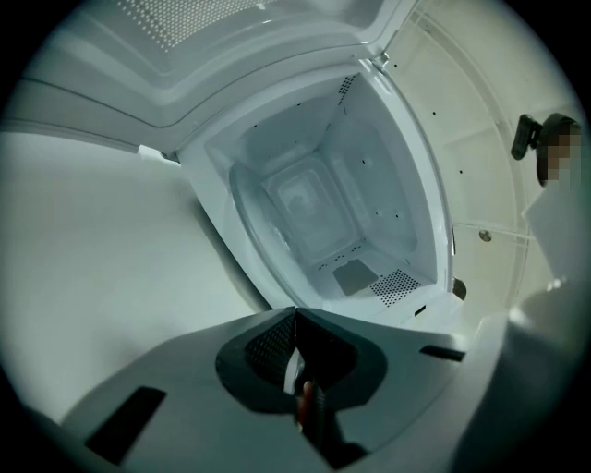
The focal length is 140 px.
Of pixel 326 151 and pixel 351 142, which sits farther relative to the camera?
pixel 326 151

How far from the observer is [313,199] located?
1.148ft

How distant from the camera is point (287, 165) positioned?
325mm

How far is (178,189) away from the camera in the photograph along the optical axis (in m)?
0.116

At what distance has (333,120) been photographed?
0.180 m

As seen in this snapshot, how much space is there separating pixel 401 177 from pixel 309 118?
0.479 ft

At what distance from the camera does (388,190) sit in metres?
0.191

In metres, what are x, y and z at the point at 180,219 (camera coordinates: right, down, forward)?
(-0.106, -0.015, 0.107)

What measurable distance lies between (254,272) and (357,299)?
0.587 ft

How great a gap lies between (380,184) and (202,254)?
0.874 feet

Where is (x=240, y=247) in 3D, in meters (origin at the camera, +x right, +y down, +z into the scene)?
(-0.050, 0.010, 0.123)

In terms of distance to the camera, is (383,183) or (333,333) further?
(383,183)

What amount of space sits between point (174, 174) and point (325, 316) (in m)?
0.193

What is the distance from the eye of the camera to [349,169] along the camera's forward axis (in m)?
0.274

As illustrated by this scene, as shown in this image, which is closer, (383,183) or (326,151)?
(383,183)

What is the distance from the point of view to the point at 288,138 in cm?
20.5

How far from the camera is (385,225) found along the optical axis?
253 mm

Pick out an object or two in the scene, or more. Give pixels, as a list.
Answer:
- clear turntable plate (263, 236)
